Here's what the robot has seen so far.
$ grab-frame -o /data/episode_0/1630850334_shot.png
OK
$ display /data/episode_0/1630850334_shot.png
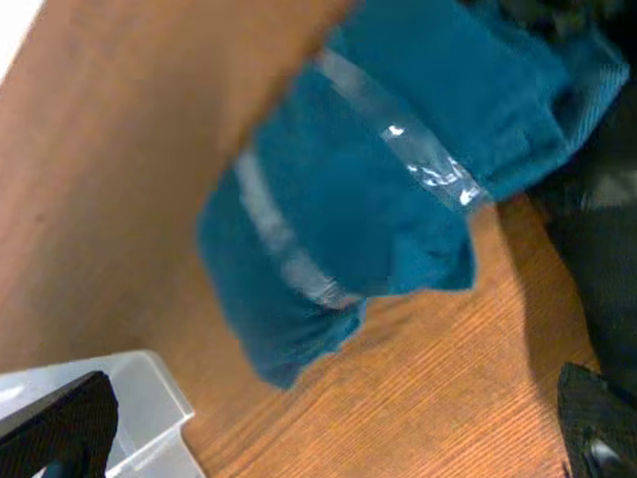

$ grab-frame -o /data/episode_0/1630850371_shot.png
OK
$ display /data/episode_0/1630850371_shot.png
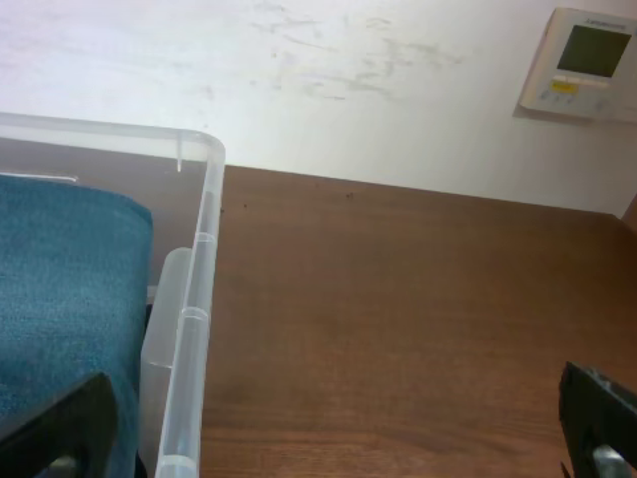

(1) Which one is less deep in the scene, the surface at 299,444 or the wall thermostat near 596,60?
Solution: the surface at 299,444
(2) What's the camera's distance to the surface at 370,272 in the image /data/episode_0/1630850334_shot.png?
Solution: about 193 millimetres
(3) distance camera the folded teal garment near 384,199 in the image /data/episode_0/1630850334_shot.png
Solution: about 193 millimetres
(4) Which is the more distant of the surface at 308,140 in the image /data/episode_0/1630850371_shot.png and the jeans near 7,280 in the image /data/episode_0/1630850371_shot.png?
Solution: the surface at 308,140 in the image /data/episode_0/1630850371_shot.png
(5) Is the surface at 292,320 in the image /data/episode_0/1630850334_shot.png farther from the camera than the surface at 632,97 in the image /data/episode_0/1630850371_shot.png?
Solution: no
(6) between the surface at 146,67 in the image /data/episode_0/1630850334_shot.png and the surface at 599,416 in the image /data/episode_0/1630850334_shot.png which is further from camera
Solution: the surface at 146,67 in the image /data/episode_0/1630850334_shot.png
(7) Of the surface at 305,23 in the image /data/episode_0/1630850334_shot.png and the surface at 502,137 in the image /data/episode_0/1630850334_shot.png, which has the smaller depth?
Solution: the surface at 502,137 in the image /data/episode_0/1630850334_shot.png
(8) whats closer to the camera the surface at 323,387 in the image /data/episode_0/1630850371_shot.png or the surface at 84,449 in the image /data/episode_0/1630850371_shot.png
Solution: the surface at 84,449 in the image /data/episode_0/1630850371_shot.png
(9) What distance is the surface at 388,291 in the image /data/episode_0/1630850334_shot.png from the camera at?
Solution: about 194 millimetres
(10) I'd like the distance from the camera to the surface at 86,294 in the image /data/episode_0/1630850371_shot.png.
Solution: about 208 millimetres
